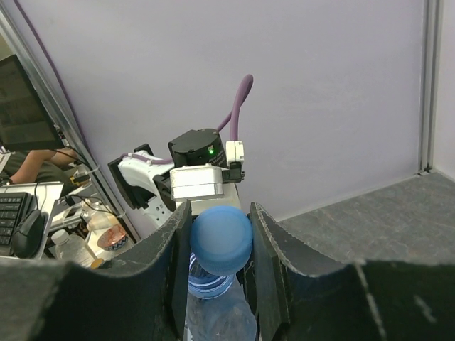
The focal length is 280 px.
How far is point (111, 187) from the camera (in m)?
0.862
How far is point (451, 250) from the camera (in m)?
0.644
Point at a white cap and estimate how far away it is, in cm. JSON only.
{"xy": [60, 236], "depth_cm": 79.0}
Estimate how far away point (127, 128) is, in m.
0.791
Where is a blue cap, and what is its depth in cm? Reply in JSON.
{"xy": [222, 231], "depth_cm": 13.3}
